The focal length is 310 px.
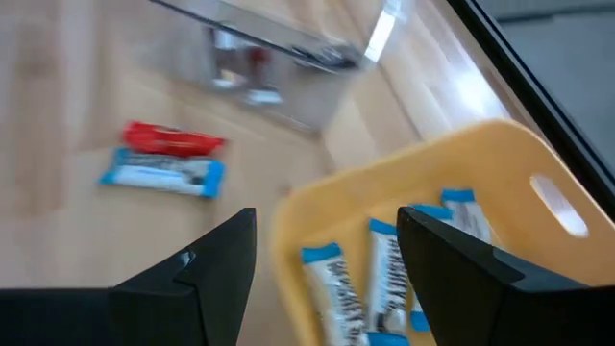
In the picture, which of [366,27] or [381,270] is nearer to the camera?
[381,270]

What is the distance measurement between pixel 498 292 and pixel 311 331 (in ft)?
0.59

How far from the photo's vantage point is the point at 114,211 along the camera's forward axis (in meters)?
0.24

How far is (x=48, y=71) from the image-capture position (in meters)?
0.30

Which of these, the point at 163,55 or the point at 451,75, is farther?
the point at 451,75

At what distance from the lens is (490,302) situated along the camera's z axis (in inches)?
2.64

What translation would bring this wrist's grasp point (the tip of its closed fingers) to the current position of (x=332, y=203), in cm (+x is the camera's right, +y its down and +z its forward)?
(0.7, 0.4, 10.7)

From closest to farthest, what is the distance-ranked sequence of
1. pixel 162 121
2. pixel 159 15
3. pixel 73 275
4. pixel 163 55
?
pixel 73 275
pixel 162 121
pixel 163 55
pixel 159 15

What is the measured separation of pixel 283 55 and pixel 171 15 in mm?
137

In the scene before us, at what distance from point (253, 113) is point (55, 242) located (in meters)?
0.19

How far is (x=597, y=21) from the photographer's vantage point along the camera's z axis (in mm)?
1808

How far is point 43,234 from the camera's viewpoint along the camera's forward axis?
23.2 cm

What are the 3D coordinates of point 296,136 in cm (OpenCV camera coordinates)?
(-0.9, -3.2, 29.3)

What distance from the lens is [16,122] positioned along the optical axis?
0.27 m

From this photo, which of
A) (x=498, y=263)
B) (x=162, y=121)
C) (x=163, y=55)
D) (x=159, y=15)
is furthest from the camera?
(x=159, y=15)

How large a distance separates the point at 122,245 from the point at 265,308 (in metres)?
0.12

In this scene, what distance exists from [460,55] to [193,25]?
305 millimetres

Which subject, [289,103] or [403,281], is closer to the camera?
[403,281]

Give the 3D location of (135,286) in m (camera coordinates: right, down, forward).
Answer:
(-0.031, 0.021, 0.056)

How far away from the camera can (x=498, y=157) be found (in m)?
0.24

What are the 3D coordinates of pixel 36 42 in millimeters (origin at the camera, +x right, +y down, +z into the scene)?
(-267, -127, 309)

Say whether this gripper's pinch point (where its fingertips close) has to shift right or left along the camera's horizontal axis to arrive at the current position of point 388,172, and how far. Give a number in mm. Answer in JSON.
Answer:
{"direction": "right", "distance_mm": 46}

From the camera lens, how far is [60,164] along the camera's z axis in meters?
0.26

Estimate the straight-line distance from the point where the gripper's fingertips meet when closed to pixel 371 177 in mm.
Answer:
105

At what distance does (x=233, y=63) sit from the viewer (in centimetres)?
30.3

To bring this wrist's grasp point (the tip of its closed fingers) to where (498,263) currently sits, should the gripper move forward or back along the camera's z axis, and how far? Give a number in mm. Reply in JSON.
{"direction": "back", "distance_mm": 39}

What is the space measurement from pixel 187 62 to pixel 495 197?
313 millimetres
